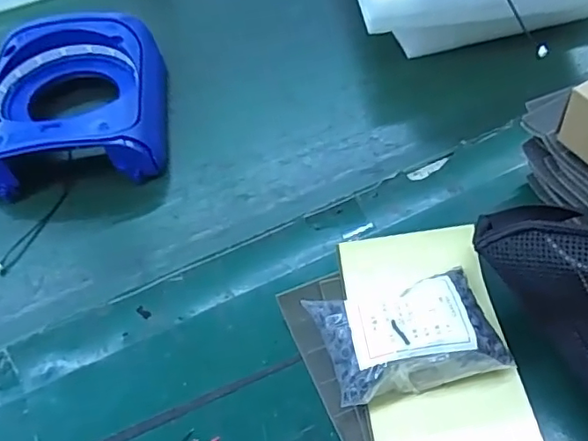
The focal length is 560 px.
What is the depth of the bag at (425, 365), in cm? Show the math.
Endpoints: (301, 302), (513, 365)
Actual size ≈ 17.4 cm
Size in the image = √((513 - 301)² + (365 - 302)²) = 221 px
Distance from the camera = focal length · actual size / size in the image = 560 · 17.4 / 221 = 44.1 cm
